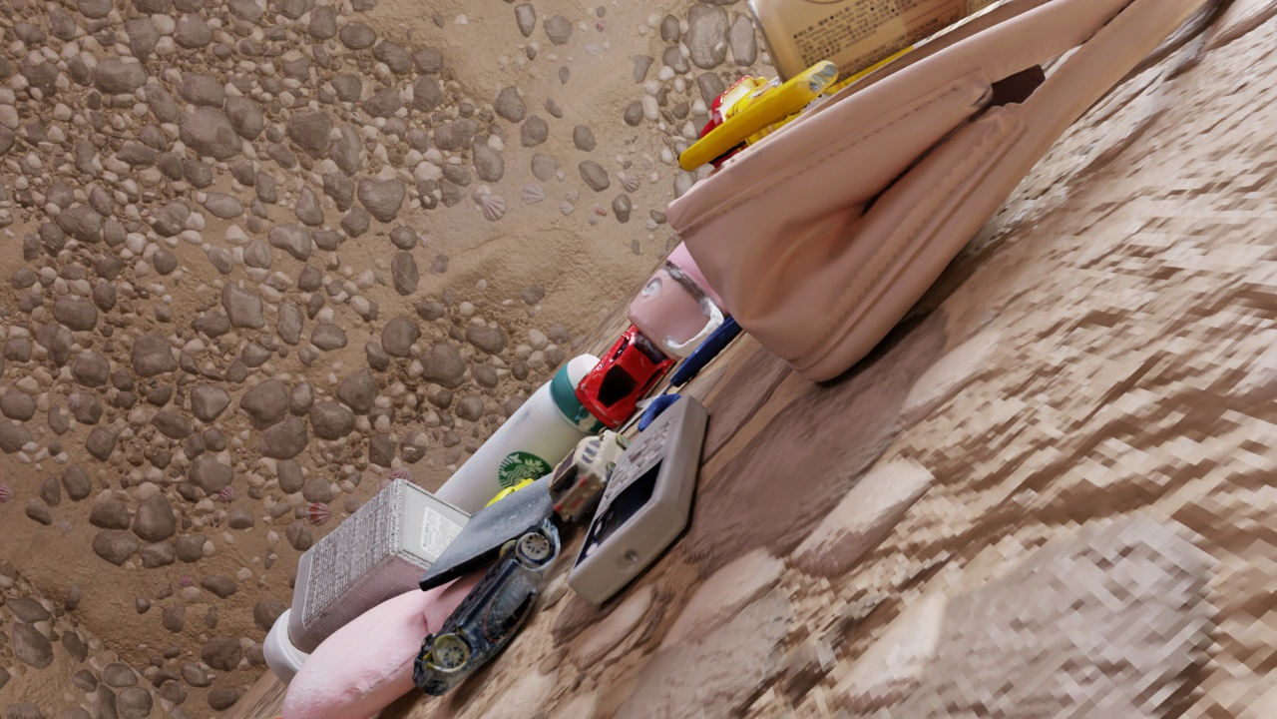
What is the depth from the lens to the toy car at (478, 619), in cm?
47.2
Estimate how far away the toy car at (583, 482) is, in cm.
55.3
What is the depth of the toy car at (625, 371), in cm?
73.3
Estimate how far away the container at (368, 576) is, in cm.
67.1
